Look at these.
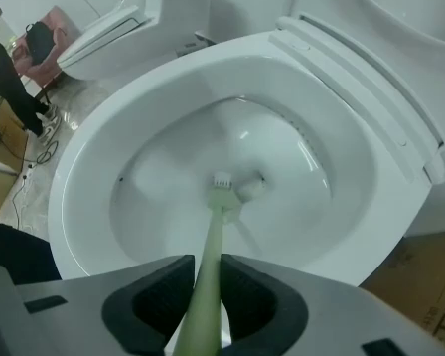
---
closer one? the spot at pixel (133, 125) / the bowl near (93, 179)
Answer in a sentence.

It looks like the bowl near (93, 179) is nearer.

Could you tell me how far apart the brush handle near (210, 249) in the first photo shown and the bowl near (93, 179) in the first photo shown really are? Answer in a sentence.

My estimate is 179 mm.

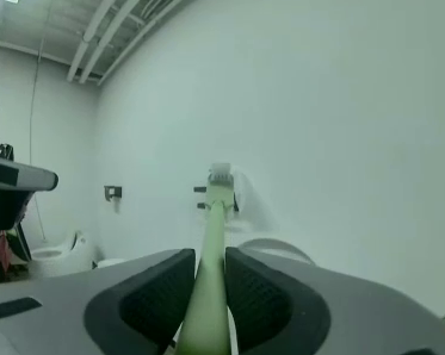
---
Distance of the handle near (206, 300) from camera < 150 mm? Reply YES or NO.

YES

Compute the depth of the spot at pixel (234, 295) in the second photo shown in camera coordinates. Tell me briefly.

Maybe 97 mm.

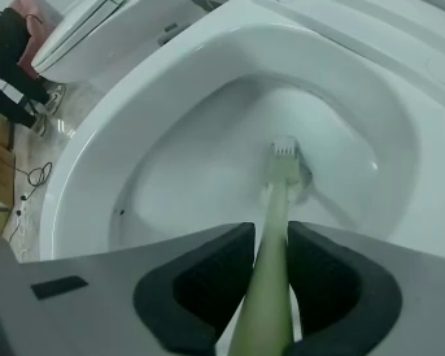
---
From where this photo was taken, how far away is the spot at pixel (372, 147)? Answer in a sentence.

It's 187 mm away.

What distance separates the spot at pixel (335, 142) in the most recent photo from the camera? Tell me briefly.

Looks like 257 mm.

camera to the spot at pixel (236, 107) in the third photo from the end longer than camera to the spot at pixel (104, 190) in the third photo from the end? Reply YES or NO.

YES

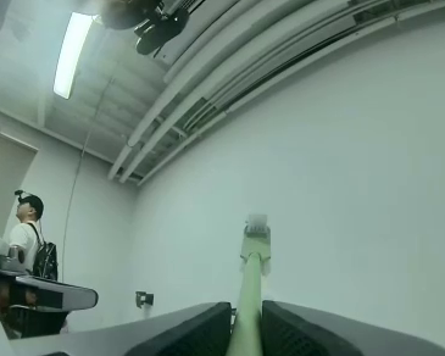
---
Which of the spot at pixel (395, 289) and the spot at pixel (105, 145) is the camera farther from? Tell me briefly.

Farther: the spot at pixel (105, 145)

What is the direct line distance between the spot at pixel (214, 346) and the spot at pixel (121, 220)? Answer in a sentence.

They're about 2862 mm apart.

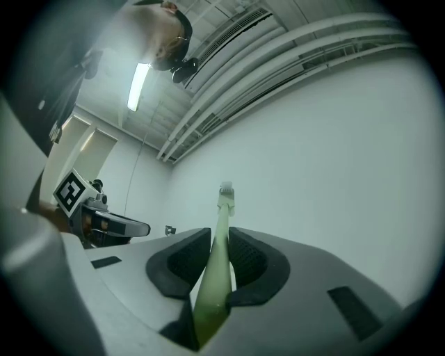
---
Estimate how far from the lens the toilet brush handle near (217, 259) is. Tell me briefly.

Roughly 87 mm from the viewpoint.

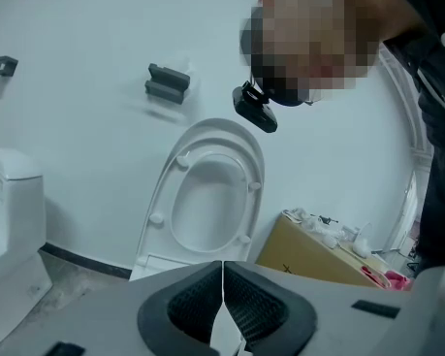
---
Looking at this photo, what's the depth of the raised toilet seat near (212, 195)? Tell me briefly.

Roughly 528 mm.

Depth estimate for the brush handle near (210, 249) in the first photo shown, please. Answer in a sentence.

The camera is 126 mm from the brush handle near (210, 249) in the first photo shown.

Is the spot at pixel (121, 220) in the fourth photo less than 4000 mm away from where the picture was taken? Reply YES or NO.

YES

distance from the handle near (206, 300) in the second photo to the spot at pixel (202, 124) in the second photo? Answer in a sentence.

It comes to 873 mm.

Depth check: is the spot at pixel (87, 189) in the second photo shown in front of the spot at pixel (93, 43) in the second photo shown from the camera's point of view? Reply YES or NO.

NO

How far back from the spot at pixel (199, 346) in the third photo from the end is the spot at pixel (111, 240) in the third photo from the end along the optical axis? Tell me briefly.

Close to 2202 mm.

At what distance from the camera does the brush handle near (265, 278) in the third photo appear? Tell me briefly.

Depth: 104 mm.

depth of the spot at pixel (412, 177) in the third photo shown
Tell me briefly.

96 mm, roughly.

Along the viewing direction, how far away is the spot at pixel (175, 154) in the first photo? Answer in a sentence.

I'd estimate 294 mm.

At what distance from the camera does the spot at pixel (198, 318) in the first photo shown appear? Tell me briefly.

Maybe 70 mm.

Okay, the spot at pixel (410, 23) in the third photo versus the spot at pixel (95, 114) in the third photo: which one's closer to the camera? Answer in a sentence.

The closer one is the spot at pixel (410, 23) in the third photo.

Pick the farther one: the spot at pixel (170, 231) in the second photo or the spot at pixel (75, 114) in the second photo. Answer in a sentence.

The spot at pixel (75, 114) in the second photo lies farther out.

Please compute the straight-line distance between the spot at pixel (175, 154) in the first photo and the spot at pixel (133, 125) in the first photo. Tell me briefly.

Roughly 110 mm in a straight line.

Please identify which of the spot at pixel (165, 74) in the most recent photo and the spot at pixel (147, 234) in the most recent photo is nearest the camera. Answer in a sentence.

Pretty sure it's the spot at pixel (147, 234) in the most recent photo.

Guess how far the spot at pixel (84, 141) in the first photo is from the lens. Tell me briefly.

147 mm.

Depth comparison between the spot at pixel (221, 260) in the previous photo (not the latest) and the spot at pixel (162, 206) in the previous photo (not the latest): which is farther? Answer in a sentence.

The spot at pixel (162, 206) in the previous photo (not the latest) lies farther out.

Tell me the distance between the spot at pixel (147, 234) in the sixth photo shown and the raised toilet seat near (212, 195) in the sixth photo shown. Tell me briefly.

Roughly 260 mm.

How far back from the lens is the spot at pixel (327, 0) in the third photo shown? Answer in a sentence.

I'd say 133 mm.

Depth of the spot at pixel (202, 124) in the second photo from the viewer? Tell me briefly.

Roughly 892 mm from the viewpoint.

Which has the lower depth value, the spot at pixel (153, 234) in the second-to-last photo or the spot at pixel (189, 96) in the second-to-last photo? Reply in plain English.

Going with the spot at pixel (189, 96) in the second-to-last photo.

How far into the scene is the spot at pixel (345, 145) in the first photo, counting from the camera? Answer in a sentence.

Its depth is about 180 mm.

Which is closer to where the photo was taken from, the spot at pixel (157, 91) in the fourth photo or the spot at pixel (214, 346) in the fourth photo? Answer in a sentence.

The spot at pixel (214, 346) in the fourth photo is closer to the camera.

